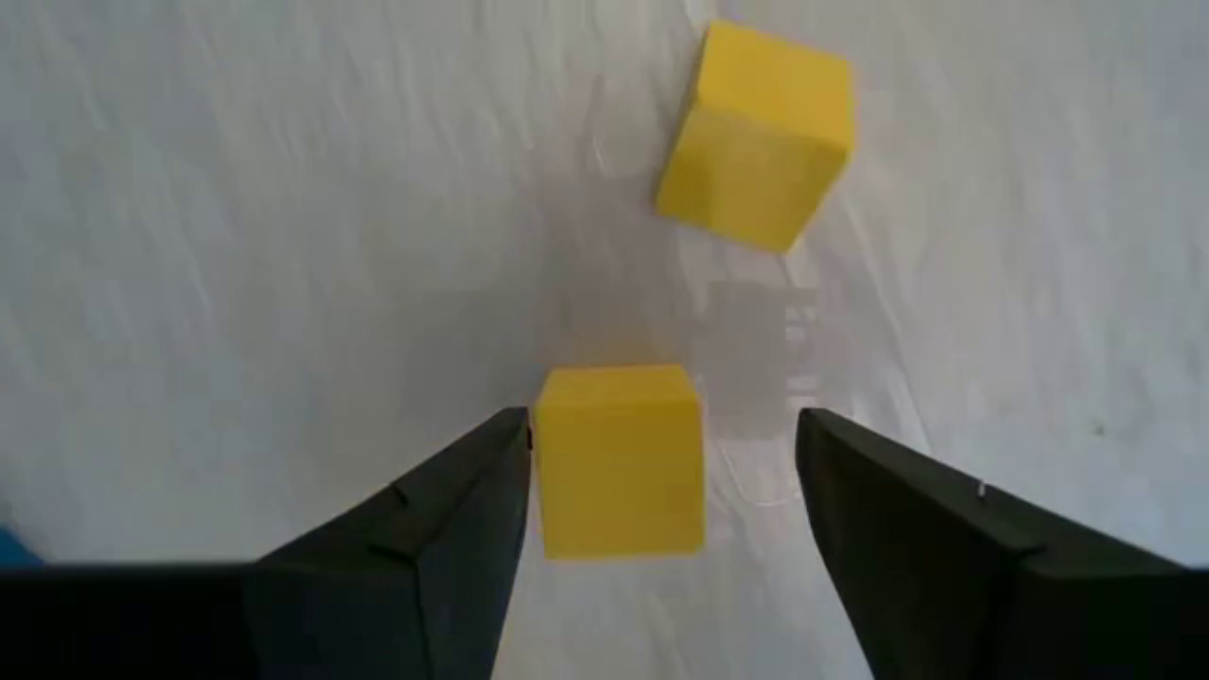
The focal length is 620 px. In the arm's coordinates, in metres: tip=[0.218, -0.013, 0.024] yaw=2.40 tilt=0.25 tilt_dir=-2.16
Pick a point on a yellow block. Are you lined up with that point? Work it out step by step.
Yellow block: pixel (618, 459)
Going straight down, the gripper lands at: (664, 444)
Gap right in the image: about -0.008 m
Gap up in the image: about -0.002 m
Image right, in the arm's axes = (cos(yaw), sin(yaw)) = (cos(2.40), sin(2.40)) = (-0.737, 0.675)
Image up, in the arm's axes = (-sin(yaw), cos(yaw)) = (-0.675, -0.737)
Move = gap right * image right + gap up * image up = -0.008 * (-0.737, 0.675) + (-0.002) * (-0.675, -0.737) = (0.007, -0.004) m
Goal = tip + move = (0.218, -0.013) + (0.007, -0.004) = (0.225, -0.017) m
Length of the move = sqrt(0.007^2 + (-0.004)^2) = 0.008 m
Lined up (within 0.02 m)? 0.008 < 0.02, so yes
